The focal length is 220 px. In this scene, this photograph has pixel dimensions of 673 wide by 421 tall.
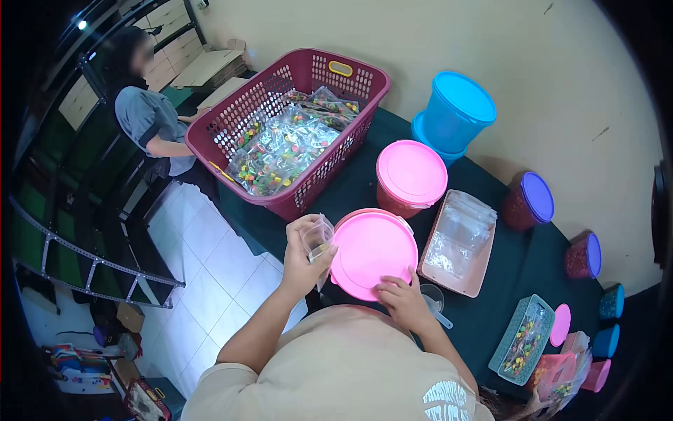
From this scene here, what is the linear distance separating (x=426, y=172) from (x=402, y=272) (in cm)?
29.4

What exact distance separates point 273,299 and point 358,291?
0.664 ft

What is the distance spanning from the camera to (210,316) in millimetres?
1283

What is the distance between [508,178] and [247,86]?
114.8 centimetres

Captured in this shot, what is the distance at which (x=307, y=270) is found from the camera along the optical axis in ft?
1.05

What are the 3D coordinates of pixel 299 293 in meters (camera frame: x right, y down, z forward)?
(-0.066, 0.130, 0.329)

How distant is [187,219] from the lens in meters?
1.64

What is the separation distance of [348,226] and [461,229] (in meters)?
0.42

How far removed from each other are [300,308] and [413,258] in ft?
3.56

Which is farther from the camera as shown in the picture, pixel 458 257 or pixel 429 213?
pixel 429 213

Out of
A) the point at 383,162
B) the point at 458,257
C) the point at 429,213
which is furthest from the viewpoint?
the point at 429,213

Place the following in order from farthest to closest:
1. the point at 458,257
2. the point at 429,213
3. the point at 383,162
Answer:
the point at 429,213
the point at 458,257
the point at 383,162

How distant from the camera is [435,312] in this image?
54.7cm

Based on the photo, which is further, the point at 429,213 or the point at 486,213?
the point at 429,213

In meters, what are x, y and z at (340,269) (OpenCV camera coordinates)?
(0.001, 0.124, 0.473)

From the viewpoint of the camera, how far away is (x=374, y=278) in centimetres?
46.4

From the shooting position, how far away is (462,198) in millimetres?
650

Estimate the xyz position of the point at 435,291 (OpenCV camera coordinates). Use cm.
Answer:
(29.6, 24.1, 59.3)

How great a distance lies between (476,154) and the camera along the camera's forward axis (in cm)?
82.7

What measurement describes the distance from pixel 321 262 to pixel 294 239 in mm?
55

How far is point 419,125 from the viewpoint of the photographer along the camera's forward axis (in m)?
0.64

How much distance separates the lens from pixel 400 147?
0.59 metres
